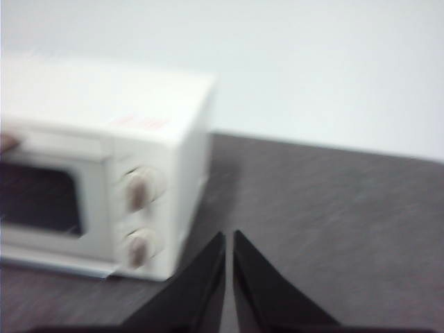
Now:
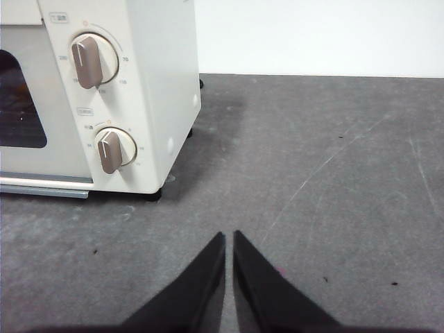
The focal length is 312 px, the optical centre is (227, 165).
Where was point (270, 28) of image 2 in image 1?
[264, 101]
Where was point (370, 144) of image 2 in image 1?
[342, 228]
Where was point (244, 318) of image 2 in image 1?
on the gripper
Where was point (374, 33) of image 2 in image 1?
[352, 115]
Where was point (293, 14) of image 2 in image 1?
[285, 92]
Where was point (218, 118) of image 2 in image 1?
[215, 188]
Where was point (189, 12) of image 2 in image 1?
[205, 117]
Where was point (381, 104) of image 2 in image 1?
[354, 183]
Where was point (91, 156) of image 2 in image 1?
[120, 248]
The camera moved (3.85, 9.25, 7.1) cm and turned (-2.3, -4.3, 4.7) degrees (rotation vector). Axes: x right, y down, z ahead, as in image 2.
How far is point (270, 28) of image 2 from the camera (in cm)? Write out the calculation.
Same point in image 1: (264, 101)
Lens distortion: small
Without the rotation = (264, 101) rotated by (2.3, 4.3, -4.7) degrees = (282, 83)
Disparity in y = 83 - 28 = 55 px
Pixels from centre = 83 - 165 = -82 px
Depth = (focal length * move down - pixels from centre * move ahead) / disparity = (312 * 9.25 - (-82) * 7.1) / 55 = (2886 - (-582.2)) / 55 = 3468.2 / 55 = 63.1 cm
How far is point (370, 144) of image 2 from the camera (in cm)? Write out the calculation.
Same point in image 1: (342, 228)
Lens distortion: small
Without the rotation = (342, 228) rotated by (2.3, 4.3, -4.7) degrees = (373, 206)
Disparity in y = 206 - 144 = 62 px
Pixels from centre = 206 - 165 = 41 px
Depth = (focal length * move down - pixels from centre * move ahead) / disparity = (312 * 9.25 - 41 * 7.1) / 62 = (2886 - 291.1) / 62 = 2594.9 / 62 = 41.9 cm
